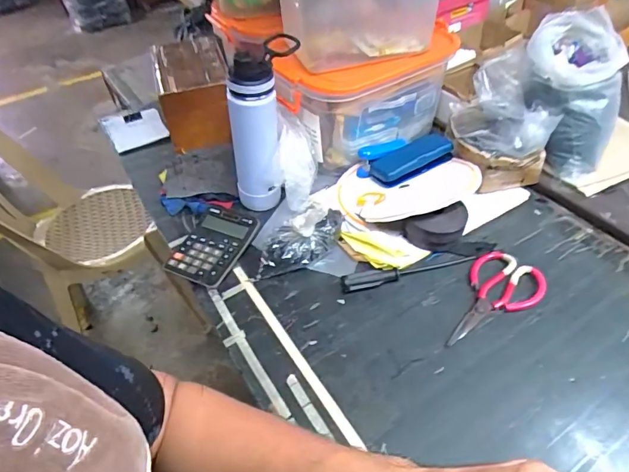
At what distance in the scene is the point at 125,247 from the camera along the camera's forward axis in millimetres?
1239

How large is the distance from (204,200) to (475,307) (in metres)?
0.495

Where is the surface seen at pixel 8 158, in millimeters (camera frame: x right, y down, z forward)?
(-898, -227, 1273)

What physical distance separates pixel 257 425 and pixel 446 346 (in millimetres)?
306

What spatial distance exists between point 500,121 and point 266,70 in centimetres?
42.0

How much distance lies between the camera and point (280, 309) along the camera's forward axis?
638 millimetres

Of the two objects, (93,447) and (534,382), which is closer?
(93,447)

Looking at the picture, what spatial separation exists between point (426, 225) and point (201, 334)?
106.4 cm

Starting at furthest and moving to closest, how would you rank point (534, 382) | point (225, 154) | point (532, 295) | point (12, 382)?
1. point (225, 154)
2. point (532, 295)
3. point (534, 382)
4. point (12, 382)

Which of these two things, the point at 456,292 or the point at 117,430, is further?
the point at 456,292

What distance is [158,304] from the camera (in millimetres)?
1611

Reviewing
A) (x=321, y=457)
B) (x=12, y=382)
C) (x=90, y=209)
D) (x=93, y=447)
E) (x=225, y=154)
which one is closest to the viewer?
(x=12, y=382)

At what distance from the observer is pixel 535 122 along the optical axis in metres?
0.719

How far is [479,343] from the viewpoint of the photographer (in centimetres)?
58.1

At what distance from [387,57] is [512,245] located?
381mm

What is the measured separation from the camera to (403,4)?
0.770 meters

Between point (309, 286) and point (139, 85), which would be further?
point (139, 85)

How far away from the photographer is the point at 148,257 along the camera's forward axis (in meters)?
1.255

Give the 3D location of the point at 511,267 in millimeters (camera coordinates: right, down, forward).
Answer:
(298, 48, 656)

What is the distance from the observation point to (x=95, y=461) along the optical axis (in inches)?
9.34

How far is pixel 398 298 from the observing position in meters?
0.636

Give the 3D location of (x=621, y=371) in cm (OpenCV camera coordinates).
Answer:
(38.6, 17.0, 54.7)

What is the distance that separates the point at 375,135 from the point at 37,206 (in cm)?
208.5
